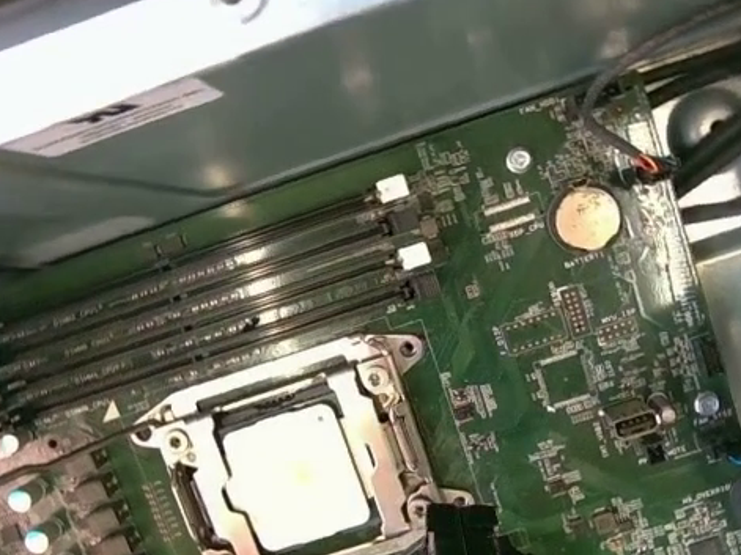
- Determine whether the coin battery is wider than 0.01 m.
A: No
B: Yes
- B
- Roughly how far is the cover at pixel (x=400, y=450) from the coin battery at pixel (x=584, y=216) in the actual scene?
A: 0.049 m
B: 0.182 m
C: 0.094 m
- C
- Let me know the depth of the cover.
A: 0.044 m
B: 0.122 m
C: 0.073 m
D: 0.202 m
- D
